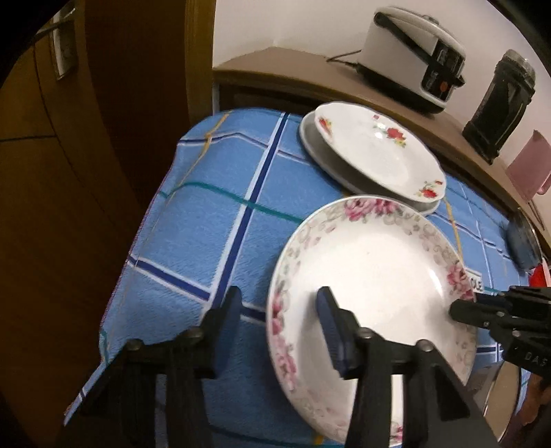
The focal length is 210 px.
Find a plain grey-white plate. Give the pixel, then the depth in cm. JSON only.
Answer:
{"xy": [320, 152], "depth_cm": 19.3}

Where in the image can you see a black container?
(499, 103)

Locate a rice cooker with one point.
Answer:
(410, 59)

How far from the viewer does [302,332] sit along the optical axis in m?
0.11

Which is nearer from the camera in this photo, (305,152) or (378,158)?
(305,152)

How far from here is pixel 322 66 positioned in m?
0.33

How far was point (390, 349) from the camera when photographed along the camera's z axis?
0.06 m

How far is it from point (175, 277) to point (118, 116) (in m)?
0.33

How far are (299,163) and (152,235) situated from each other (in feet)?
0.49

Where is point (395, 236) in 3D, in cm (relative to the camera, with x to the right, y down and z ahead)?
(9.9, 0.0, 15.8)

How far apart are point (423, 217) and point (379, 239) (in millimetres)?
46

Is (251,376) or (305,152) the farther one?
(305,152)

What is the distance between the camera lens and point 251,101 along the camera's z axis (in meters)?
0.29

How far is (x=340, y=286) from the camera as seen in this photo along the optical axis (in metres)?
0.14

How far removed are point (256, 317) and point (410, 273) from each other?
12.6cm

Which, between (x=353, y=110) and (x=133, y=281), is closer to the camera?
(x=133, y=281)

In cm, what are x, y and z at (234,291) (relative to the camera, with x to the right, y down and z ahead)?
(-2.4, 3.0, 11.2)

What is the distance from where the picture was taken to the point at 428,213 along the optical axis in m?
0.18

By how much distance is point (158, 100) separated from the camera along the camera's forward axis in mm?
218

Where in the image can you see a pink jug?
[530, 169]

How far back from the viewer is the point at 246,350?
0.356ft
